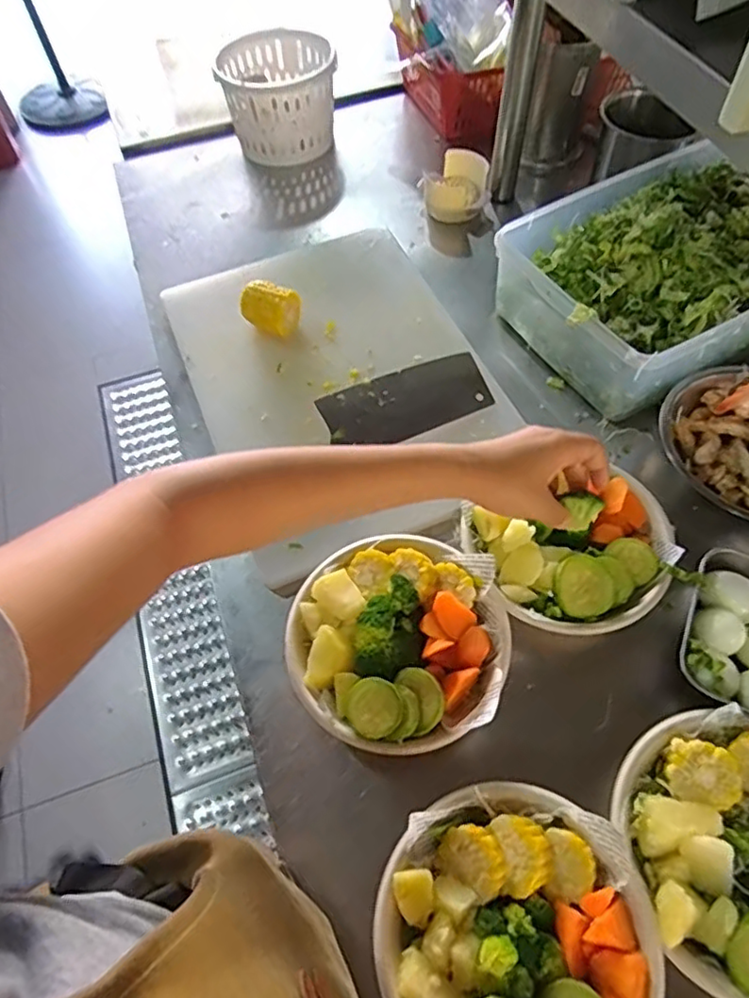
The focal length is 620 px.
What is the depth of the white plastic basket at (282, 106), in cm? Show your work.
Opposite edges: (274, 28), (274, 168)
Real size ≈ 21.1 cm
Apparent size = 168 - 28 = 140 px
Distance = focal length · real size / apparent size = 620 · 21.1 / 140 = 93.4 cm
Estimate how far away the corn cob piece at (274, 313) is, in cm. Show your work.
Opposite edges: (239, 308), (301, 308)
Real size ≈ 7.3 cm
Apparent size = 301 - 239 = 62 px
Distance = focal length · real size / apparent size = 620 · 7.3 / 62 = 73.0 cm
